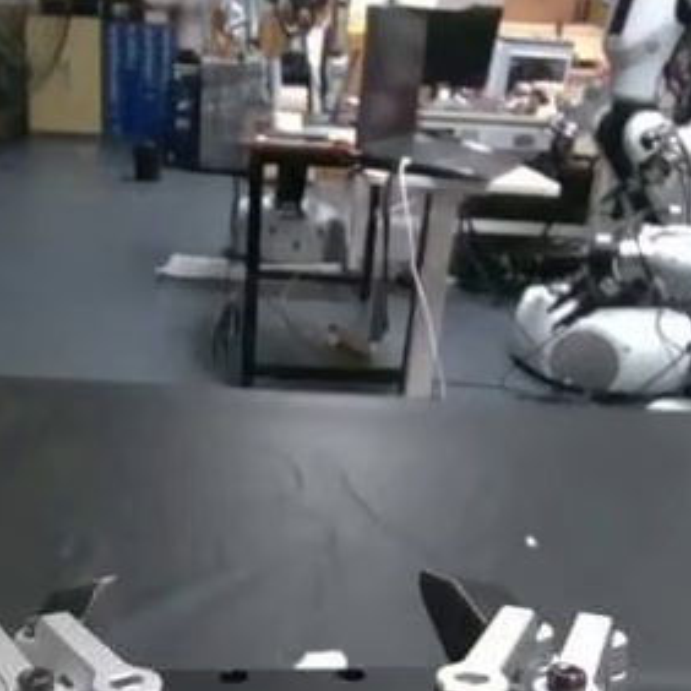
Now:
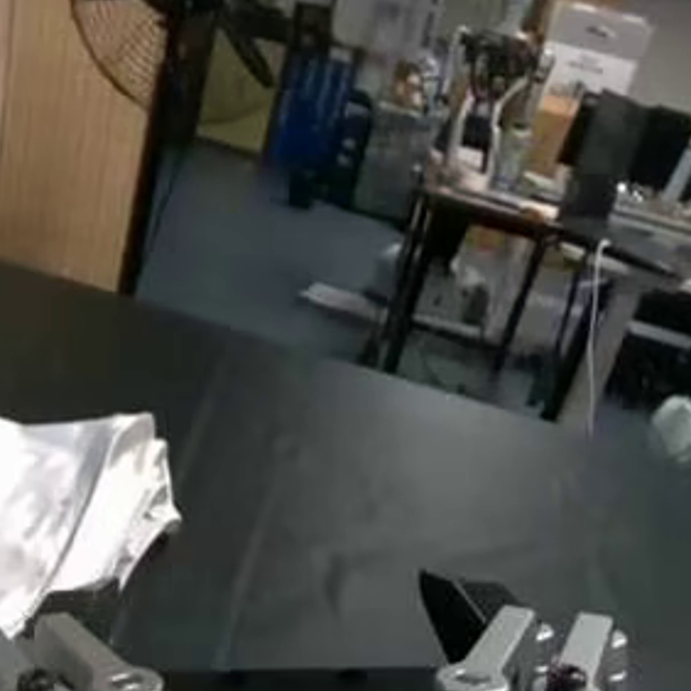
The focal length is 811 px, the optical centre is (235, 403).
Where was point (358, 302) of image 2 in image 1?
[219, 265]
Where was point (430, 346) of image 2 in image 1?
[295, 292]
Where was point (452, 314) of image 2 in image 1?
[311, 256]
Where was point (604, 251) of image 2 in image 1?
[406, 170]
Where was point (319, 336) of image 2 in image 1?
[186, 308]
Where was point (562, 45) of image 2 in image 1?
out of view
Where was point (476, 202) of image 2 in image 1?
[291, 143]
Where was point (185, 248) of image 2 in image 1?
[32, 251]
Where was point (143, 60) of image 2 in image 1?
out of view
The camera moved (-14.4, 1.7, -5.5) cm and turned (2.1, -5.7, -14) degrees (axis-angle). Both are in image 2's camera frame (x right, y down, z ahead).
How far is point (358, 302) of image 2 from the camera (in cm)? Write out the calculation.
Match in image 1: (219, 265)
Lens distortion: small
With the camera's turn undone = (219, 265) rotated by (-2.1, 5.7, 14) degrees = (329, 305)
Shift in x = 329 - 358 = -29 px
Pixels from centre = 329 - 235 = 94 px
Depth = (focal length × move right - pixels from centre × move ahead) / shift = (811 × (-14.4) - 94 × (-5.5)) / (-29) = (-11678.4 - (-517)) / (-29) = -11161.4 / (-29) = 384.9 cm
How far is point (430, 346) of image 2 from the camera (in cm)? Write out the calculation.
Match in image 1: (295, 292)
Lens distortion: small
With the camera's turn undone = (295, 292) rotated by (-2.1, 5.7, 14) degrees = (398, 348)
Shift in x = 398 - 430 = -32 px
Pixels from centre = 398 - 235 = 163 px
Depth = (focal length × move right - pixels from centre × move ahead) / shift = (811 × (-14.4) - 163 × (-5.5)) / (-32) = (-11678.4 - (-896.5)) / (-32) = -10781.9 / (-32) = 336.9 cm
